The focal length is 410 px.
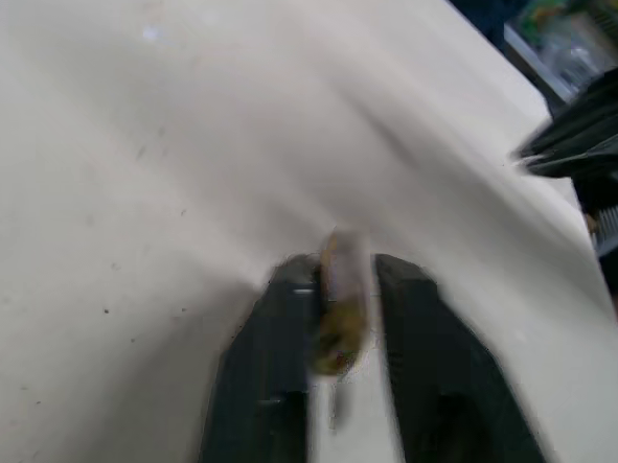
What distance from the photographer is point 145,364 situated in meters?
0.082

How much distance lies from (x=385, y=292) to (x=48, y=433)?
0.214ft

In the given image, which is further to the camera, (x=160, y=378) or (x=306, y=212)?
(x=306, y=212)

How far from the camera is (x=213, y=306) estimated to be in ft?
0.317

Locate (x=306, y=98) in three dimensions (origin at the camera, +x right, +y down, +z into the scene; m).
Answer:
(-0.001, -0.056, 0.174)

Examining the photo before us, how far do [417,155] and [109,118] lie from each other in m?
0.144

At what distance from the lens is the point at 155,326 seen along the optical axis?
0.287 feet

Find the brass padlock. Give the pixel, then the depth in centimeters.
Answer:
(335, 310), 8.3 centimeters

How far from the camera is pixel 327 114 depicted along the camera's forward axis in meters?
0.176

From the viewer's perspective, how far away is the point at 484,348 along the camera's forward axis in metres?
0.070

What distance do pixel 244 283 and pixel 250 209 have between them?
2.5cm

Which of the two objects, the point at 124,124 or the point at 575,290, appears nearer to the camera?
the point at 124,124

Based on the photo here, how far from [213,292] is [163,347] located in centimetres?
1.8

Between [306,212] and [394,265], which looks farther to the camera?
[306,212]

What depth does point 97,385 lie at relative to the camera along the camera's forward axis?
7.6 centimetres

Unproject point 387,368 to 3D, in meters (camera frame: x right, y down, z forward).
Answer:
(0.014, 0.025, 0.076)

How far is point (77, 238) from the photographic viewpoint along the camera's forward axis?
9.0 cm

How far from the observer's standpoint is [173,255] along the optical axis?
99 mm
